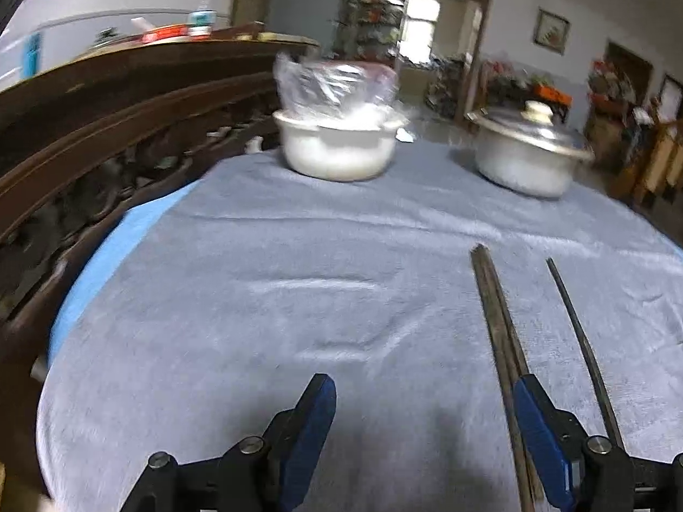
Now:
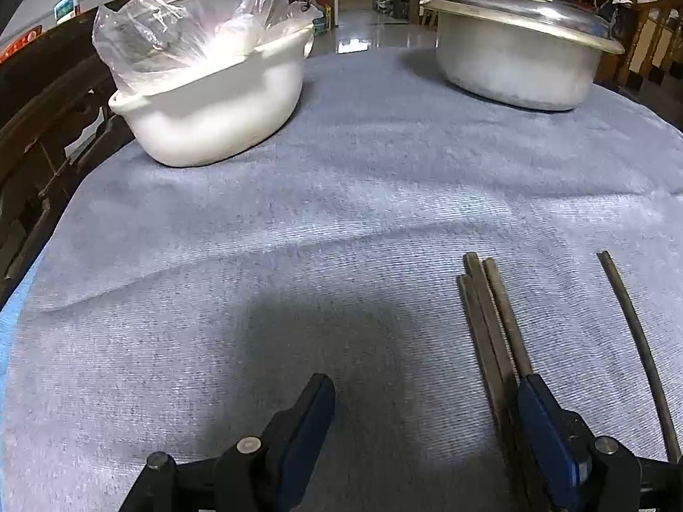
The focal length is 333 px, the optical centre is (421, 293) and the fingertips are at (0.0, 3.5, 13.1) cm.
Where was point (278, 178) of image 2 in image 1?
[376, 196]
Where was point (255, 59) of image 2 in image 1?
[382, 130]
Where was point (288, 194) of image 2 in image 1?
[383, 204]
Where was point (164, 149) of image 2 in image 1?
[307, 161]
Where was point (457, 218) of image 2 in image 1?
[472, 232]
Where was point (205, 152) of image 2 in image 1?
[333, 173]
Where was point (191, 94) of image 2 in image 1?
[341, 136]
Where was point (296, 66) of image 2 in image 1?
[394, 141]
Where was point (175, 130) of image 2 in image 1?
[324, 152]
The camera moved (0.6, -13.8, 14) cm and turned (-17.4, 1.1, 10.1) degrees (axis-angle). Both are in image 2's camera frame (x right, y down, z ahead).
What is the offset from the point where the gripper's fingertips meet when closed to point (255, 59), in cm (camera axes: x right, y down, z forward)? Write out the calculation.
Same point in image 1: (382, 130)
Lens distortion: too large to triangulate
Depth ≈ 15.4 cm
Right of the camera ≈ -10.7 cm
Down from the camera ≈ -15.1 cm
Offset = (right, down, depth) - fingertips = (-10.7, -15.1, 15.4) - (0.0, 3.5, 13.1) = (-10.7, -18.6, 2.3) cm
If I closed now, would that point be between the fingertips? no
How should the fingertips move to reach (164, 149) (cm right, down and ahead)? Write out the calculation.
Same point in image 1: (307, 161)
Lens distortion: too large to triangulate
Depth ≈ 18.3 cm
Right of the camera ≈ -20.1 cm
Down from the camera ≈ -11.3 cm
Offset = (right, down, depth) - fingertips = (-20.1, -11.3, 18.3) - (0.0, 3.5, 13.1) = (-20.1, -14.8, 5.2) cm
If I closed now, would that point be between the fingertips? no
